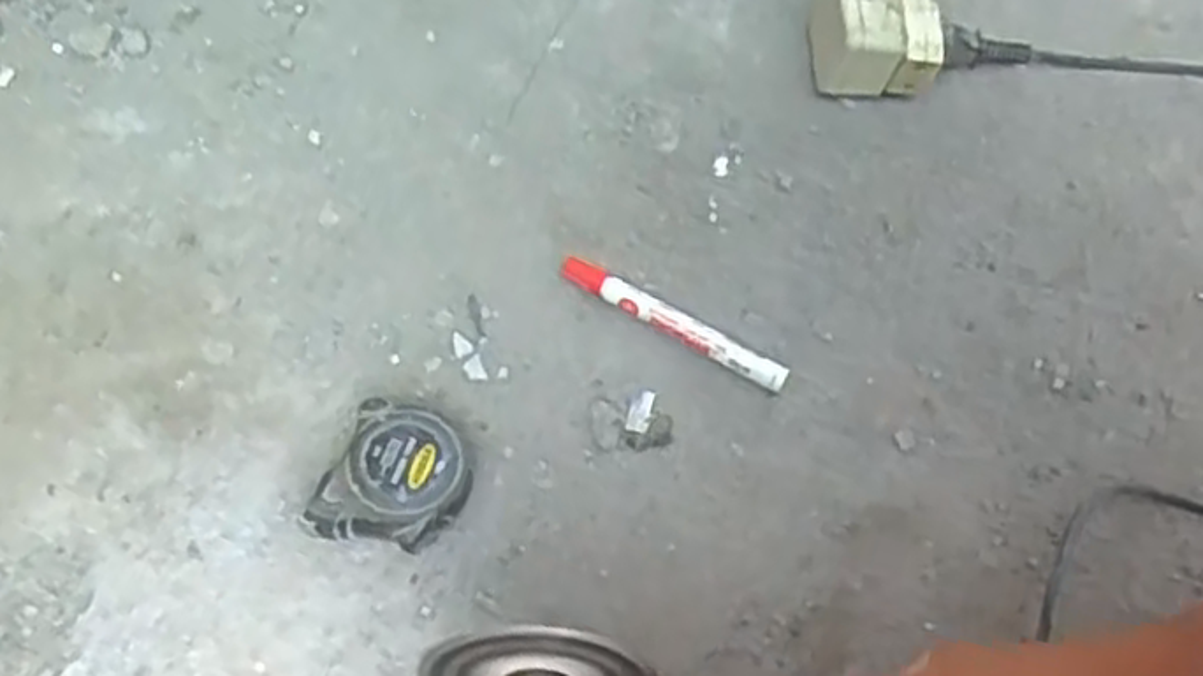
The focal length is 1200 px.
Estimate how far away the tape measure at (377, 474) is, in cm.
63.6
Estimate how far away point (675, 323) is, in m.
0.696
